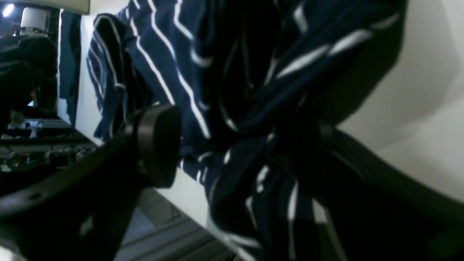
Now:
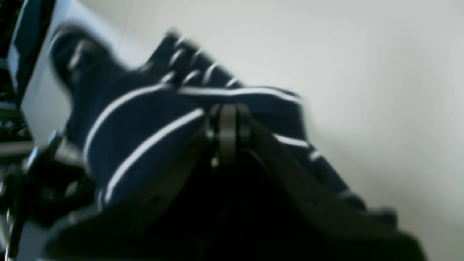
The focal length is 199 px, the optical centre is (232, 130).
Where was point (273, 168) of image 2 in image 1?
on the gripper
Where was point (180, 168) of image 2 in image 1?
on the gripper
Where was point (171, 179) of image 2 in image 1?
on the gripper
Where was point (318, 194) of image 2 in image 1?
on the gripper
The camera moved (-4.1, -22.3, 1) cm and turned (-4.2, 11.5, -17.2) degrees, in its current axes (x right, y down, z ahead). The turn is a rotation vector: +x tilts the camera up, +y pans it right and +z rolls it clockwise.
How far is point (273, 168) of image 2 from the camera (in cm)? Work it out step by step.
Match in image 1: it moves with the camera, so can't triangulate
Estimated depth ~ 7.0 cm
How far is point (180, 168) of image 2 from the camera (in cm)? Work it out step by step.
Match in image 1: it moves with the camera, so can't triangulate
Estimated depth ~ 7.2 cm
